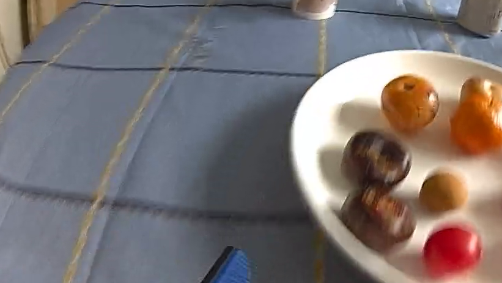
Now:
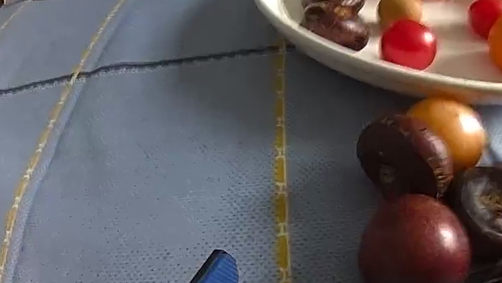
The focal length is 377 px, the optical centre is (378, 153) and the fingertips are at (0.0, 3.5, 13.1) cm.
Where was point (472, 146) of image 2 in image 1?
out of view
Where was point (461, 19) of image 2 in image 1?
out of view
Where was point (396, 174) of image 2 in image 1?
out of view
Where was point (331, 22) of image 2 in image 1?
[378, 225]
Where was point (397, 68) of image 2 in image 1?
out of view
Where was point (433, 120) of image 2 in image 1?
out of view
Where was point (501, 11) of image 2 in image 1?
out of view
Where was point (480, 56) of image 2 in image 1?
out of view
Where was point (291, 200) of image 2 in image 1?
out of view
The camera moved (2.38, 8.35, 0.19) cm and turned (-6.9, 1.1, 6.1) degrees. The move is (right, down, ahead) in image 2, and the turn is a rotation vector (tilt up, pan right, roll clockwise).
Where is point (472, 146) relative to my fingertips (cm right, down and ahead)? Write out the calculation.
Same point in image 1: out of view, so can't triangulate
Depth by eye ≈ 16.3 cm
Right of the camera = (x − centre x) × depth ÷ focal length = (472 − 378) × 16.3 ÷ 377 = 4.1 cm
Down from the camera = (y − centre y) × depth ÷ focal length = (146 − 153) × 16.3 ÷ 377 = -0.3 cm
Offset = (right, down, depth) − fingertips = (4.1, -0.3, 16.3) − (0.0, 3.5, 13.1) = (4.1, -3.8, 3.2) cm
Between the fingers? no
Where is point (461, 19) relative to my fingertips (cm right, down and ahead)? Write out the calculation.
Same point in image 1: out of view, so can't triangulate
Depth by eye ≈ 26.8 cm
Right of the camera ≈ 6.3 cm
Down from the camera ≈ -10.1 cm
Offset = (right, down, depth) − fingertips = (6.3, -10.1, 26.8) − (0.0, 3.5, 13.1) = (6.3, -13.6, 13.7) cm
Between the fingers? no
